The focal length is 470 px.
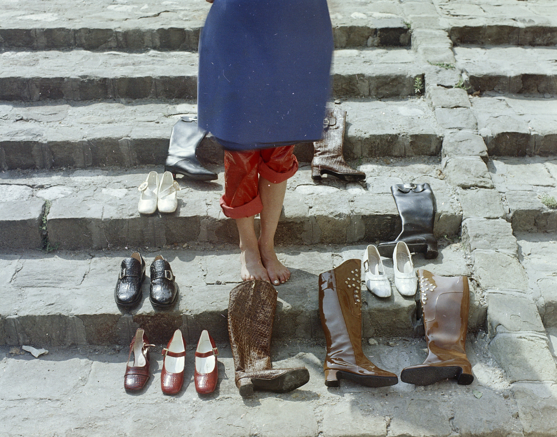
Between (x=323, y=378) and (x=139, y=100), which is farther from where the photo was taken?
(x=139, y=100)

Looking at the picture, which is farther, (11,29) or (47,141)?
(11,29)

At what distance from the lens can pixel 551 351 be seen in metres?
2.51

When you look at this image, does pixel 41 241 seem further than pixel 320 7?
Yes

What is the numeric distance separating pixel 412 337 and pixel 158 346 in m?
1.42

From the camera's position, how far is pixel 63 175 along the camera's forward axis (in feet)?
11.0

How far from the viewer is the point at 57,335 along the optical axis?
2553 mm

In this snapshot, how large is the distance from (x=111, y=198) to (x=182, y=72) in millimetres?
1414

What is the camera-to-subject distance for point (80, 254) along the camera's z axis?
295 cm

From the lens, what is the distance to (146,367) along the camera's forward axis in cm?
237

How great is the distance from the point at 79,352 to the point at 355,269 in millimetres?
1564

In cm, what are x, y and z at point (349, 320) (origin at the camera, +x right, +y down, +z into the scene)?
(37, 54, 247)

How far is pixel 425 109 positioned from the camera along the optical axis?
3838 millimetres

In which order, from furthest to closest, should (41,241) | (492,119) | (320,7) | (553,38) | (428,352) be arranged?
(553,38), (492,119), (41,241), (428,352), (320,7)

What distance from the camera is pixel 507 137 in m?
3.59

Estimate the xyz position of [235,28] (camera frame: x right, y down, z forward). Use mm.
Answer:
(-174, -772, 1898)

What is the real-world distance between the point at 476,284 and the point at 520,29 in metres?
3.18

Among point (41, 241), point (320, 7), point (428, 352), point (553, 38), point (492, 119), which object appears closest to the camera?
point (320, 7)

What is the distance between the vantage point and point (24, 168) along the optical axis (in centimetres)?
341

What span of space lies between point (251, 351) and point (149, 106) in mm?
2380

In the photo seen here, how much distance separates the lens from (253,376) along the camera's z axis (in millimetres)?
2209

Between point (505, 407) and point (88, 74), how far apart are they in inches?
147

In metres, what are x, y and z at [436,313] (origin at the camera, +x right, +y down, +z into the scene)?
(0.83, 0.50, 2.47)
